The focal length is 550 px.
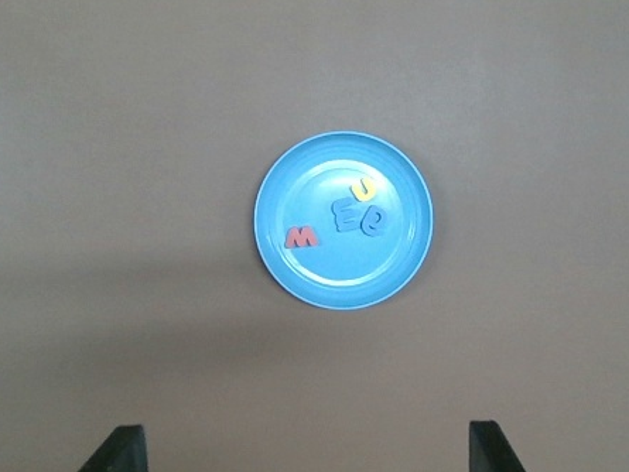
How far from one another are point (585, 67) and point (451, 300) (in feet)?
1.01

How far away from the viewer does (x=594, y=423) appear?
0.65 metres

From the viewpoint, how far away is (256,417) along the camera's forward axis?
65.0cm

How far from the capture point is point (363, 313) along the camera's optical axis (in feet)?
2.09

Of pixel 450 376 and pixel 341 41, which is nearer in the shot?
pixel 341 41

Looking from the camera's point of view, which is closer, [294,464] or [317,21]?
[317,21]

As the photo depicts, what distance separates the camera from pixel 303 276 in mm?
619

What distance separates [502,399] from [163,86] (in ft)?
1.75

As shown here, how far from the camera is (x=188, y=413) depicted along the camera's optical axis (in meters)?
0.65

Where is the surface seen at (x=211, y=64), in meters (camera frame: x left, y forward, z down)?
(0.113, 0.607, -0.189)

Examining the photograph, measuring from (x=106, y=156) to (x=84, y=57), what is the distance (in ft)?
0.36

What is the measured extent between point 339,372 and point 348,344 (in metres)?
0.04

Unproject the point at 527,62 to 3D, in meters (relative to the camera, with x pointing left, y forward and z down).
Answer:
(-0.243, 0.605, -0.197)

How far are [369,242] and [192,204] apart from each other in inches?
8.02

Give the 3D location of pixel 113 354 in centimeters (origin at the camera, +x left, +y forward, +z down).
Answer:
(23.0, 64.2, 13.6)

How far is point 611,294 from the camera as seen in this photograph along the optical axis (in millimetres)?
633

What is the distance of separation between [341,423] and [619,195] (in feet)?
1.39

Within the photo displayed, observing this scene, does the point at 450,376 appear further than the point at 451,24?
Yes

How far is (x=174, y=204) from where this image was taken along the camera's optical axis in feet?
2.05

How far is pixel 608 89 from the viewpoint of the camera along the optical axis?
60.8 cm

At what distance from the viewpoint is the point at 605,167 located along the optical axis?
2.024ft
